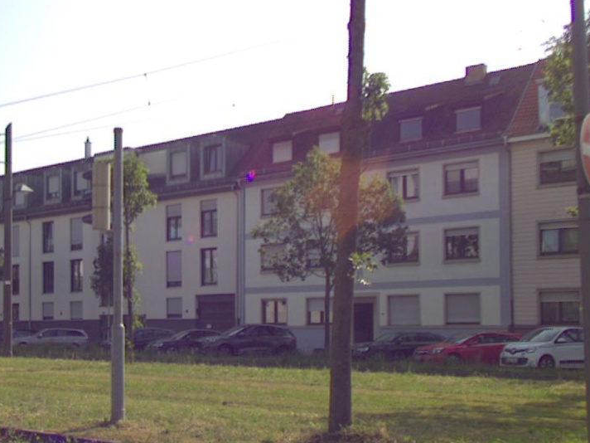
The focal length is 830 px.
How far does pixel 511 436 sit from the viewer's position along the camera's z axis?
30.2ft

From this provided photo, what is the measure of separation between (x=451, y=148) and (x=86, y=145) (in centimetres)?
3137

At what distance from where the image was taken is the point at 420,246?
48.0 metres

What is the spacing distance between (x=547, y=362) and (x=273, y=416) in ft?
61.8

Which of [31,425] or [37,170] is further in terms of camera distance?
[37,170]

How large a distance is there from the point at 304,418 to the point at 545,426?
289cm

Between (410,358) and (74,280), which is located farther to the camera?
(74,280)

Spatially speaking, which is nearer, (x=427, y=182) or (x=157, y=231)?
(x=427, y=182)

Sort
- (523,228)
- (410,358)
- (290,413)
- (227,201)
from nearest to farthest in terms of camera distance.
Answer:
(290,413) < (410,358) < (523,228) < (227,201)

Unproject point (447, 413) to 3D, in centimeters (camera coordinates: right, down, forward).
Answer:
(209, 264, 1223)

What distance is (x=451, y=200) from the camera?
138 feet

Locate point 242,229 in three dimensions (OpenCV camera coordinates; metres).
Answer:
(-3.06, 0.44, 47.88)

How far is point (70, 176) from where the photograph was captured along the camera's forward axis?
57.2 meters

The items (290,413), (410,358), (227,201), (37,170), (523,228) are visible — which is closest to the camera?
(290,413)

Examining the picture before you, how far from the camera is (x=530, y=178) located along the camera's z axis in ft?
132

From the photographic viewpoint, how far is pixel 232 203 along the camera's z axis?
48477 millimetres

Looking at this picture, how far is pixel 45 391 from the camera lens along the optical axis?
14.2 metres

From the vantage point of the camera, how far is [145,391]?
50.2 feet

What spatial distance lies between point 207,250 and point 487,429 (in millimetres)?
39561

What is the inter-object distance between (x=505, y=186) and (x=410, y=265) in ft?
18.0

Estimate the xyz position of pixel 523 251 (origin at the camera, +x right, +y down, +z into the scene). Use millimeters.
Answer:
(9859, 1404, 39964)

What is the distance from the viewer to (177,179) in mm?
51715

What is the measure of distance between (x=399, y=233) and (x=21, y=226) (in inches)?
1143
